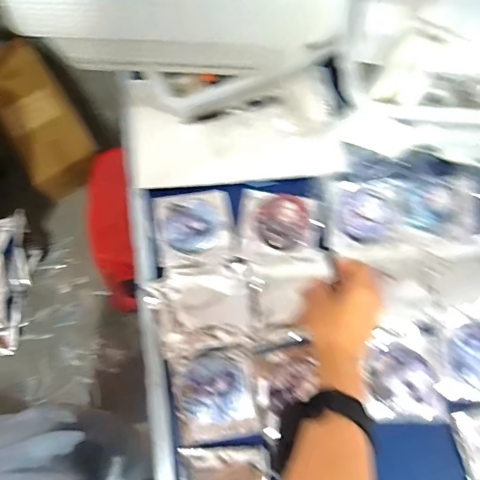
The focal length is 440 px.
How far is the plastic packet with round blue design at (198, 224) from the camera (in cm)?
57.4
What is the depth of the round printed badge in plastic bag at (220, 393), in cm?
50.3
